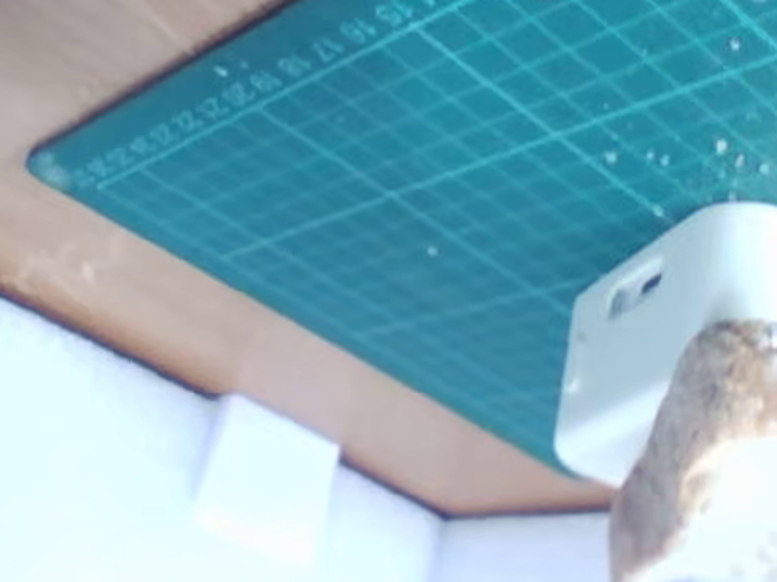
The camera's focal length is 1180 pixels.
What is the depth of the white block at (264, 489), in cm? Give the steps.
True span: about 6.6 cm
Opposite edges: (250, 547), (282, 418)
Span in pixels = sqrt((282 - 250)^2 + (547 - 418)^2) = 133 px
Depth = focal length * true span / span in pixels = 1180 * 6.6 / 133 = 58.6 cm
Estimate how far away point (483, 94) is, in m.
0.337
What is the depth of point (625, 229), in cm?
37.8
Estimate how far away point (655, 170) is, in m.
0.346
